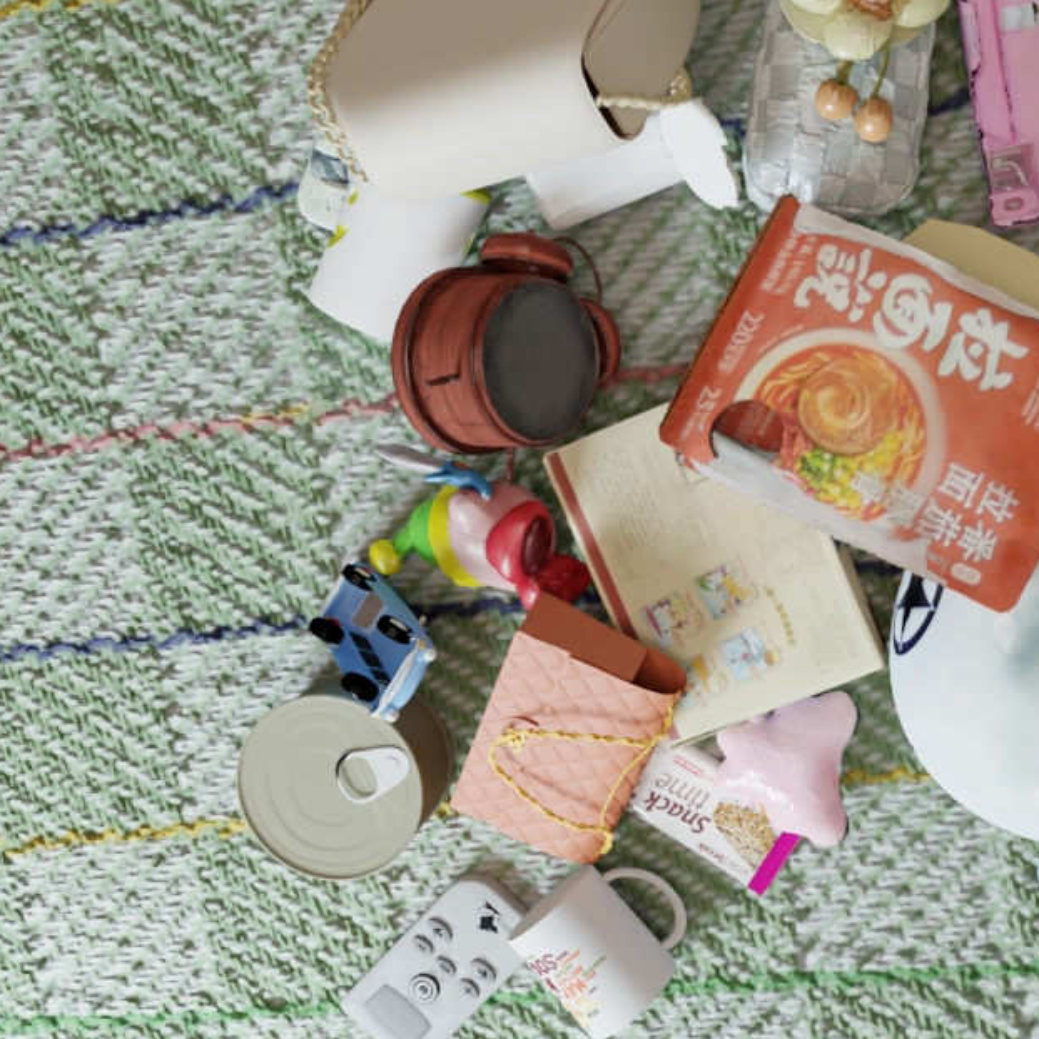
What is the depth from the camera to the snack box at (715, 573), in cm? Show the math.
Edges: (651, 409), (781, 707)
Physical size across the view ≈ 20.8 cm
Size in the image = √((781 − 651)² + (707 − 409)²) = 325 px
Focal length ≈ 1530 px
Depth = focal length × physical size / size in the image = 1530 × 20.8 / 325 = 97.9 cm
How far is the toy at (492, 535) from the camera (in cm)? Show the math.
Edges: (375, 540), (588, 587)
Physical size across the view ≈ 13.9 cm
Size in the image = √((588 − 375)² + (587 − 540)²) = 218 px
Depth = focal length × physical size / size in the image = 1530 × 13.9 / 218 = 97.6 cm
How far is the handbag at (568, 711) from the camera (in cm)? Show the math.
Edges: (615, 629), (515, 839)
Physical size across the view ≈ 14.9 cm
Size in the image = √((615 − 515)² + (839 − 629)²) = 233 px
Depth = focal length × physical size / size in the image = 1530 × 14.9 / 233 = 97.8 cm
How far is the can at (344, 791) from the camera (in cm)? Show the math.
Edges: (236, 779), (451, 779)
Physical size across the view ≈ 14.5 cm
Size in the image = 451 − 236 = 215 px
Depth = focal length × physical size / size in the image = 1530 × 14.5 / 215 = 103.2 cm
